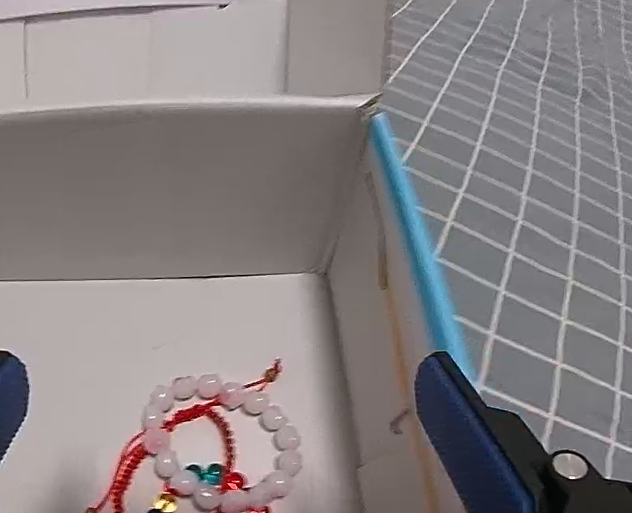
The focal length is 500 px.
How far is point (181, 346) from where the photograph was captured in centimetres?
24.9

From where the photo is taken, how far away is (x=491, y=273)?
31.7 centimetres

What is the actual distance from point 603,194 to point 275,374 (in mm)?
346

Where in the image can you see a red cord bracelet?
(172, 444)

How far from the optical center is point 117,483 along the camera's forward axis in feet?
0.65

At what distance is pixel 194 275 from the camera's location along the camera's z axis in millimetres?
271

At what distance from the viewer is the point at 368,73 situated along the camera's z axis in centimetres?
21.0

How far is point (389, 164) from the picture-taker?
0.18 metres

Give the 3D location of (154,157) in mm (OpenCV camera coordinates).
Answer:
(-66, -41, 196)

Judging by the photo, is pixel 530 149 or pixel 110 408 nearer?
pixel 110 408

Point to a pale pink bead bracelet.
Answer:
(225,441)

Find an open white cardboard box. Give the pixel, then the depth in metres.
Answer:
(68,164), 0.189 metres

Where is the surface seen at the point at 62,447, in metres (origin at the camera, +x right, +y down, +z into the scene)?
(-0.117, 0.095, 0.205)

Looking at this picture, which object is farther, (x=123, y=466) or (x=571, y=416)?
(x=571, y=416)

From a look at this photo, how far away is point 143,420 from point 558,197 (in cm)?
35.5

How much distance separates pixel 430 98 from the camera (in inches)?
17.62

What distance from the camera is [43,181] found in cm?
19.3

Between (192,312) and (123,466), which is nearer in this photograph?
(123,466)

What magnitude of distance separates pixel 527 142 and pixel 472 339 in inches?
9.42

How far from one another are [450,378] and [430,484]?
0.07 meters
